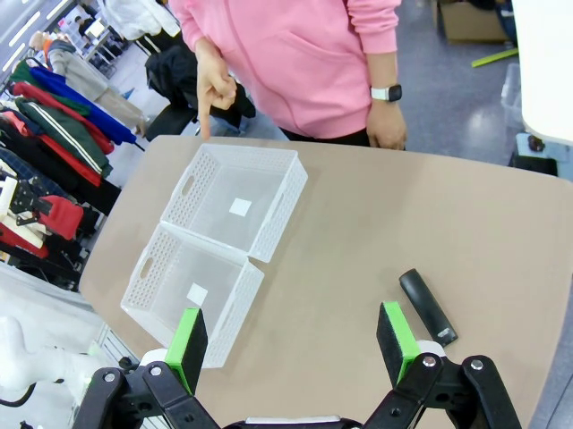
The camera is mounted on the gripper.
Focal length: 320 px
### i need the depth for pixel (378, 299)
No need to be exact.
Maybe 0.5 meters.

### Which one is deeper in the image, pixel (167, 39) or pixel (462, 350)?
Pixel (167, 39).

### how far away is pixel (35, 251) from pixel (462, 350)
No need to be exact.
2.3 meters or so.

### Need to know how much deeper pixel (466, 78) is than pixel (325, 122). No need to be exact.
by 0.9 meters

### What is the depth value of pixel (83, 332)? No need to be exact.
The depth is 1.8 meters.

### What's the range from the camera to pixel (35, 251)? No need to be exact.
Maybe 1.7 meters.

